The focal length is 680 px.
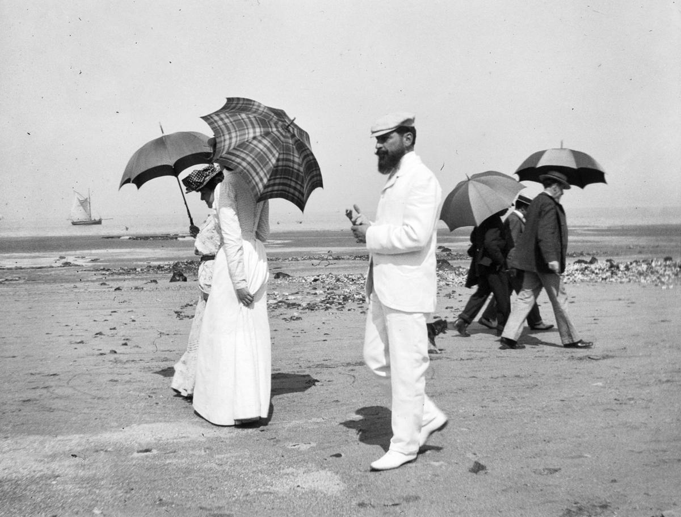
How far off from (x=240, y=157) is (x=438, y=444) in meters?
2.33

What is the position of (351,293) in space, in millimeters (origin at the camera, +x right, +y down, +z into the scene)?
(211, 676, 12875)

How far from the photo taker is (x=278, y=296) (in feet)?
42.3

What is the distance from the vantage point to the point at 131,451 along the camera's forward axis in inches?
172

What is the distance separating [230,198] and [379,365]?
5.54ft

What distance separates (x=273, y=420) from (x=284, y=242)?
3383 centimetres

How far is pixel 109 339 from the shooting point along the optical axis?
849cm

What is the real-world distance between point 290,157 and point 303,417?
6.43 feet

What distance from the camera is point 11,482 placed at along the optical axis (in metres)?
3.81

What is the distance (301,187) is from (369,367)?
156 centimetres

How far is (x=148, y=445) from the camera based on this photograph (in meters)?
4.49

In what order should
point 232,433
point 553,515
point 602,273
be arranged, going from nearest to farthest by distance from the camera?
point 553,515 < point 232,433 < point 602,273

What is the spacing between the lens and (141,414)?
524 centimetres

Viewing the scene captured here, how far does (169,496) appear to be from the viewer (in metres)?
3.64

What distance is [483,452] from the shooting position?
4.21 metres

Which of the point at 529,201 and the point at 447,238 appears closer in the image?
the point at 529,201

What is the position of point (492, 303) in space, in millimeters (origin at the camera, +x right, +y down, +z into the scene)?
(2013, 596, 8930)

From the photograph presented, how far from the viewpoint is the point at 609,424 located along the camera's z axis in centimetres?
468

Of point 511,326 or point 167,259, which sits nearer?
point 511,326

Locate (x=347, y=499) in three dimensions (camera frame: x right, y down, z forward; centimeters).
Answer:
(3, 127, 355)

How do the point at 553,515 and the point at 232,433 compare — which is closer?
the point at 553,515

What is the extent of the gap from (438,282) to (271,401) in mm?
9392

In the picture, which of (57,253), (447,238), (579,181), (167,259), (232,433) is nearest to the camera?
(232,433)
